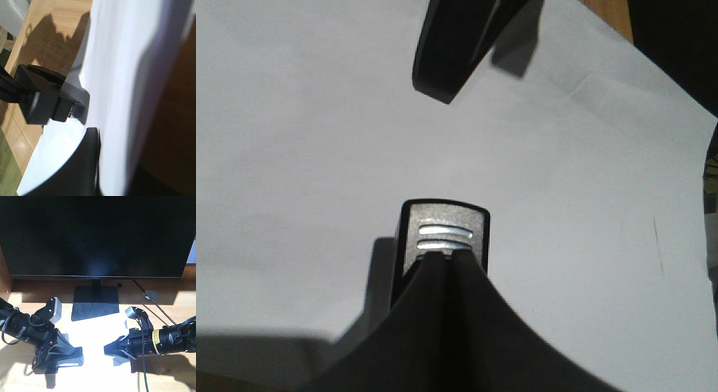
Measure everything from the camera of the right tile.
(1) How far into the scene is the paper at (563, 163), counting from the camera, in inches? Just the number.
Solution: 9.3
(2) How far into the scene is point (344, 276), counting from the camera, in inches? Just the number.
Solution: 6.8
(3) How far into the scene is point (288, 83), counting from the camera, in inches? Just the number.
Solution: 8.3
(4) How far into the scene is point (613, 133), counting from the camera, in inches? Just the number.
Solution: 10.2
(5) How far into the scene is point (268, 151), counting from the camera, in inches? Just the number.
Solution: 7.5
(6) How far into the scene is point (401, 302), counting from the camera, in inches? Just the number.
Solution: 3.4
